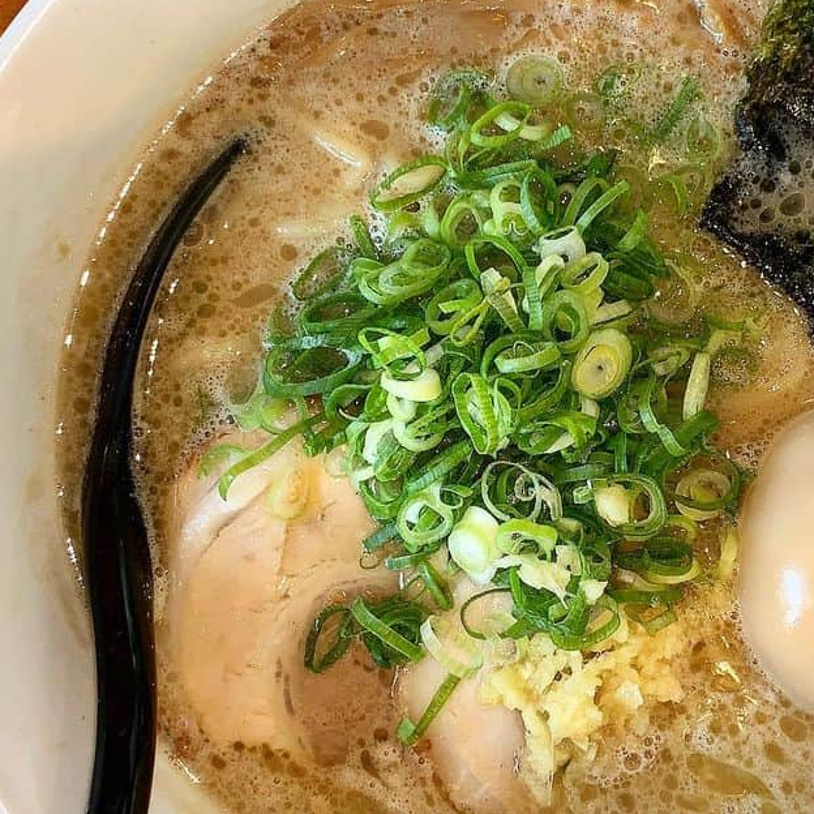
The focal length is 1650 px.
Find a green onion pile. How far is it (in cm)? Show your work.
Pixel: (509, 385)
Edge pixels: (424, 728), (514, 63)
Size in pixels = √((514 − 424)² + (728 − 63)²) = 671 px
Physical size ≈ 10.9 cm
Distance from the camera = focal length × physical size ÷ size in pixels = 1650 × 10.9 ÷ 671 = 26.8 cm
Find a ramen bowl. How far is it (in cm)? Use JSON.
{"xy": [31, 611], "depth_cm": 27.0}
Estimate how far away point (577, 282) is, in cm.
26.5
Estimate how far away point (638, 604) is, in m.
0.275
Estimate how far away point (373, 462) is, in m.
0.266
